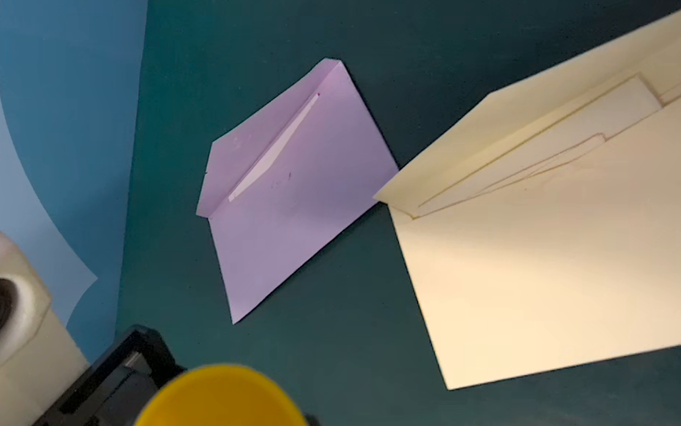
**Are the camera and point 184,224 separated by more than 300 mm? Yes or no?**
yes

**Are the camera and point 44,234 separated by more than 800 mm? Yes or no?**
no

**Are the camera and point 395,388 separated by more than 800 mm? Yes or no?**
no

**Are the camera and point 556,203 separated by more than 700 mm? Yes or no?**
no

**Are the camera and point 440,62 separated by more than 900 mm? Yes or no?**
no

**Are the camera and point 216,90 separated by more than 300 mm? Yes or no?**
yes

